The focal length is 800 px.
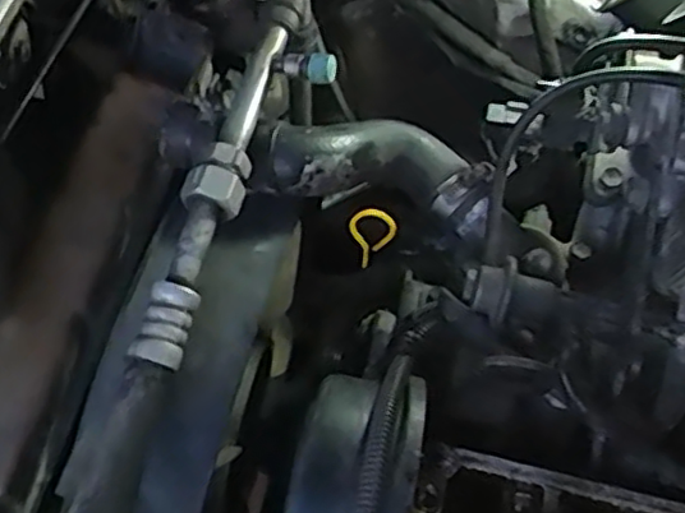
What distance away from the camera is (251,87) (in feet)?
1.389

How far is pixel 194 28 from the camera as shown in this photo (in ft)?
1.543

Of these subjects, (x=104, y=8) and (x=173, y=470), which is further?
(x=104, y=8)

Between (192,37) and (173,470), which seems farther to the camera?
(192,37)

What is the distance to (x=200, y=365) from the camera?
0.399m

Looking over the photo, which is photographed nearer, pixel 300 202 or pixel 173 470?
pixel 173 470

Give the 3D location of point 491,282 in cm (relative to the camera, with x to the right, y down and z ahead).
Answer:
(7.2, 1.3, 39.8)

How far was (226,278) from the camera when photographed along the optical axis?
1.412ft

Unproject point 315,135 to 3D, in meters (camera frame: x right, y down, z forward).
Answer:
(-0.015, -0.066, 0.441)

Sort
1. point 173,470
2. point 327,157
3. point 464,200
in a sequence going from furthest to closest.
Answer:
1. point 464,200
2. point 327,157
3. point 173,470

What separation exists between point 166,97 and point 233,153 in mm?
77

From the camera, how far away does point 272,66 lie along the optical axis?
16.98 inches

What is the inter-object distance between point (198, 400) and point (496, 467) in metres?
0.150

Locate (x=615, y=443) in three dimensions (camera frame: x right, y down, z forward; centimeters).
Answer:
(13.4, 9.2, 40.4)

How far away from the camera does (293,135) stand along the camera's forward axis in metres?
0.436

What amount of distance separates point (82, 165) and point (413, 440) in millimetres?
226

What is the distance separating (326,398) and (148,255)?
13.1 cm

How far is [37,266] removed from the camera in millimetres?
393

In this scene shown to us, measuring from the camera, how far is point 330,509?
0.319 m

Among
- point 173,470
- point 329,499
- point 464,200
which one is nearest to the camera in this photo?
point 329,499

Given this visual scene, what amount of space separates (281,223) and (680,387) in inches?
8.58

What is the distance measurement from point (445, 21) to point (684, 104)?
0.283 meters

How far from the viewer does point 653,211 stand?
401mm
